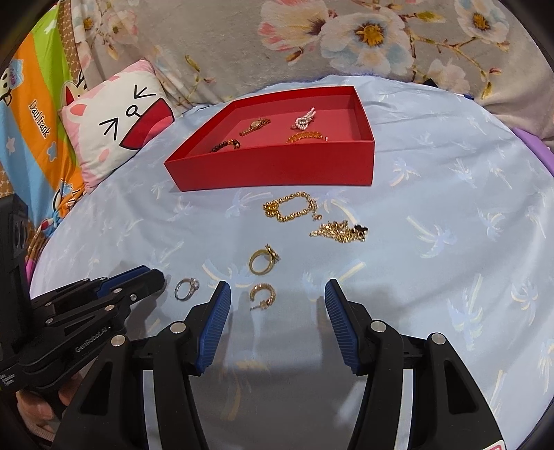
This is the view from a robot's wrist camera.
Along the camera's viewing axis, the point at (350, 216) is 17.7cm out.
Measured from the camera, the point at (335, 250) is 15.9cm away.
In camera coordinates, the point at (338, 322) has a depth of 9.4cm.
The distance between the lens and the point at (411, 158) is 21.5cm.
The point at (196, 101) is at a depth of 56.1cm.
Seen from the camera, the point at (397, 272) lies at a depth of 13.4cm.
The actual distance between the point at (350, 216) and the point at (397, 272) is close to 6.4cm.
